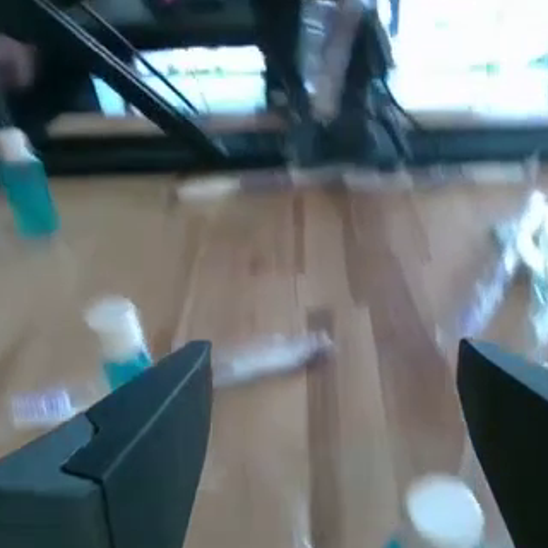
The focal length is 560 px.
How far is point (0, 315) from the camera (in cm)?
38.8
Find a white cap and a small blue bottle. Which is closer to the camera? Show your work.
White cap: at (442, 512), depth ≈ 15.7 cm
Small blue bottle: at (19, 170), depth ≈ 44.5 cm
Depths: 15.7 < 44.5
Closer to the camera: white cap
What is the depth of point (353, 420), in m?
0.307
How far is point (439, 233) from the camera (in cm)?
45.4
